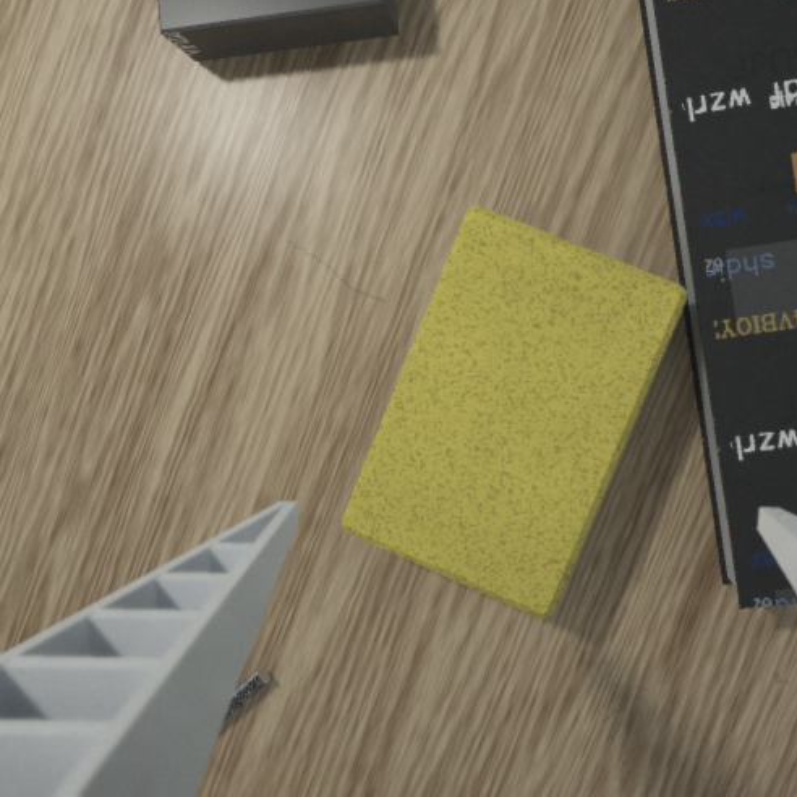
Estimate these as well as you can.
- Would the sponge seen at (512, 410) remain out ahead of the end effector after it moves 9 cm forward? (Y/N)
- N.
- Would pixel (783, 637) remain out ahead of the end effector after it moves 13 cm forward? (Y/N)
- N.
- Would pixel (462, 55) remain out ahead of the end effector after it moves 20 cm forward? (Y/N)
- N.
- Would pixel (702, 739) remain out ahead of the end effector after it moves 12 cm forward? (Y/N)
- N.
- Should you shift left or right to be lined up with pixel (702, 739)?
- Right.
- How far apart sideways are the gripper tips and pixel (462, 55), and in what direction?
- 1.3 cm left.
